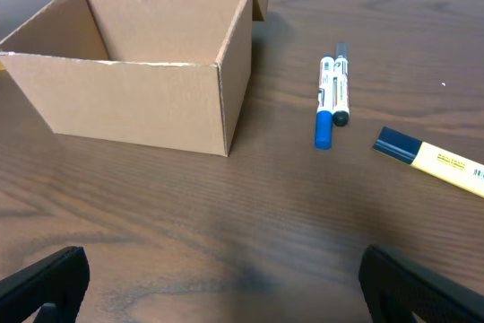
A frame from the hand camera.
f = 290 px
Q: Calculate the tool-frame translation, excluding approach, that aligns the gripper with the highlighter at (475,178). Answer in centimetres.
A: It's 19.9cm to the right and 3.5cm down.
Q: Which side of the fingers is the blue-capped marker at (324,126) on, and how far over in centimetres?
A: My estimate is 9.5cm to the right.
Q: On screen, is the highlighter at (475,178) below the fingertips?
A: No.
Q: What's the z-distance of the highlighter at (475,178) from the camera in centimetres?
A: Looks like 22.6cm.
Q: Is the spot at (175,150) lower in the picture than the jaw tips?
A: No.
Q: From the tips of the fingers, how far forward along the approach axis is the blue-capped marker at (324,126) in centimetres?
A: 18.8cm in the pointing direction.
